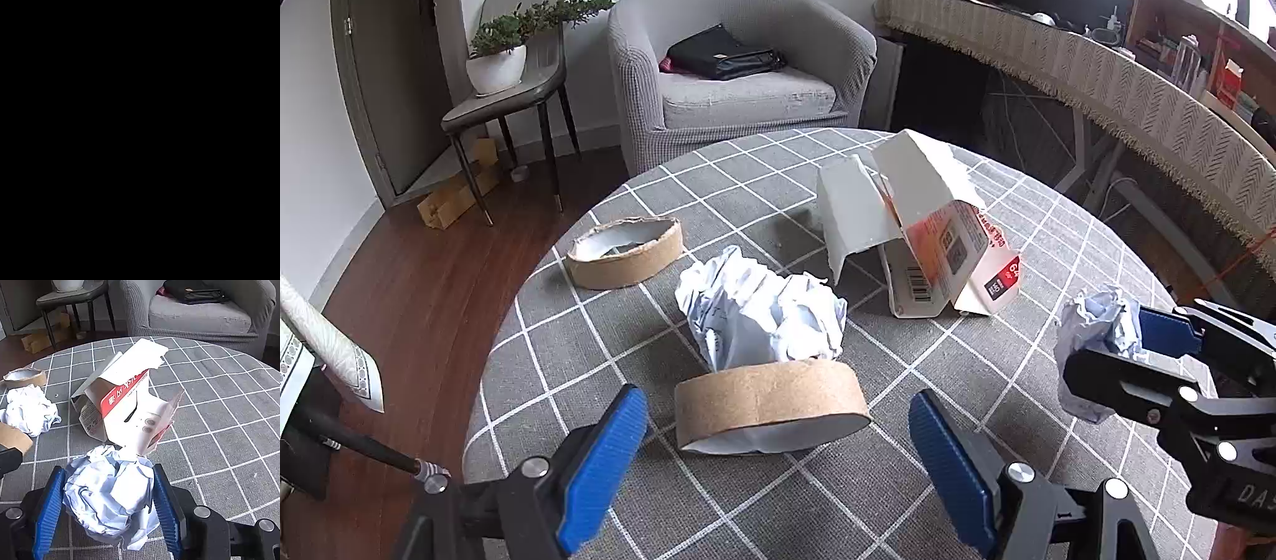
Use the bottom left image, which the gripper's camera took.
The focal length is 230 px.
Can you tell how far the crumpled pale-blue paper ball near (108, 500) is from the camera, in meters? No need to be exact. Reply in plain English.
From where the picture was taken, the crumpled pale-blue paper ball near (108, 500) is about 0.10 m away.

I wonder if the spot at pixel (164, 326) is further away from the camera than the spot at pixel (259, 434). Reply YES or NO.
YES

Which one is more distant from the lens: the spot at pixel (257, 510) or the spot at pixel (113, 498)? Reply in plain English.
In terms of distance to the camera, between the spot at pixel (257, 510) and the spot at pixel (113, 498) the larger belongs to the spot at pixel (257, 510).

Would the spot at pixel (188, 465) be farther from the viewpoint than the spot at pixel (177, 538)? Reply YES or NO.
YES

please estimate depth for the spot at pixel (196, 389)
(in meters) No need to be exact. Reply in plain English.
From the lens, the spot at pixel (196, 389) is about 0.25 m away.

